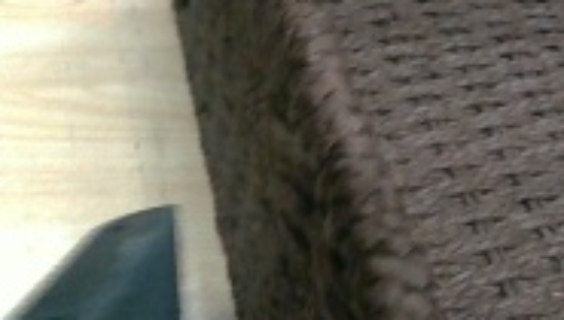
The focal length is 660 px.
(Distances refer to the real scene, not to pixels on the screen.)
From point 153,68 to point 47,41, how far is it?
41 mm

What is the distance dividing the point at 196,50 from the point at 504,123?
0.387ft

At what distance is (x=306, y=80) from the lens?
0.11 m

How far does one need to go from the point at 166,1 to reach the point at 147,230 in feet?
0.69

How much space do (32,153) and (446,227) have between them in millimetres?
140

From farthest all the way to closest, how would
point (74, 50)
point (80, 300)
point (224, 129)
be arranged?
point (74, 50) → point (224, 129) → point (80, 300)

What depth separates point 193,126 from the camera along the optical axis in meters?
0.24

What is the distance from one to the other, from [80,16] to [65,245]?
10.7 cm

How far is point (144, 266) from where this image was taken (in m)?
0.08

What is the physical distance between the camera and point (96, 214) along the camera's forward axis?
0.21m

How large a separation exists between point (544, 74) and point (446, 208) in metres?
0.09

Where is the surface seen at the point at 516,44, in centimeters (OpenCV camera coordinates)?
(10.1, -4.9, 28.3)

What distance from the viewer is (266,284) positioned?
159mm

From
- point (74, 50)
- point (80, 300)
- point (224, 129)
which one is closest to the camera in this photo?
point (80, 300)

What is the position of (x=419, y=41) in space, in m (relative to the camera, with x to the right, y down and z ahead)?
(0.057, -0.048, 0.276)

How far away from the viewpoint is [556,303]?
0.20m

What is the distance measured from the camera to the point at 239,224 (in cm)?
18.6

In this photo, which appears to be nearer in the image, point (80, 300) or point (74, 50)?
point (80, 300)

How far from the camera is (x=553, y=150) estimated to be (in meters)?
0.25

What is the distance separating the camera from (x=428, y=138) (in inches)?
9.51

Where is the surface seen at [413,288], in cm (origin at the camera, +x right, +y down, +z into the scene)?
(1.7, 1.6, 8.1)

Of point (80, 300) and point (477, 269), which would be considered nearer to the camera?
point (80, 300)
